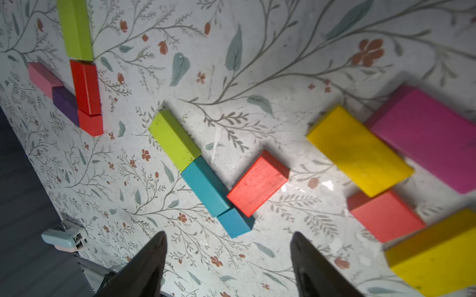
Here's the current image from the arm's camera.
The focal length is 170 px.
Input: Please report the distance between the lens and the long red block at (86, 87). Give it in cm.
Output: ~21.2 cm
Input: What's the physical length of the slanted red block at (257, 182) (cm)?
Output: ~6.1 cm
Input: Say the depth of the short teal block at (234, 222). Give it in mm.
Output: ~176 mm
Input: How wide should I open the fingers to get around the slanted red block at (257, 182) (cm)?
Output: ~3.0 cm
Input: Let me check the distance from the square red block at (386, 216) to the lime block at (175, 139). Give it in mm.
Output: ~184 mm
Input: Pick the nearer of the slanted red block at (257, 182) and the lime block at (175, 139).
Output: The slanted red block
